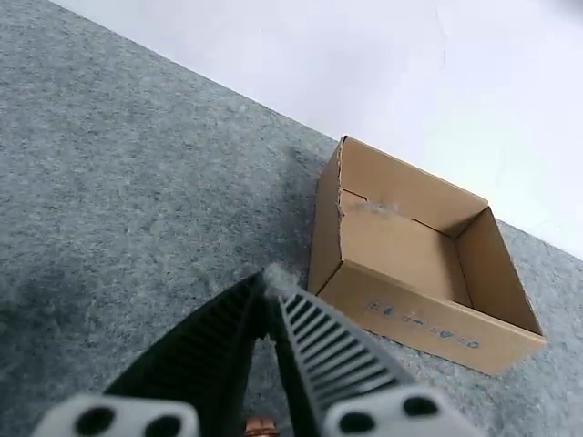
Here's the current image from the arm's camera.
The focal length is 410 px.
Input: How wide does the box @ column 412, row 259 measure (inches)?
Output: 6.6 inches
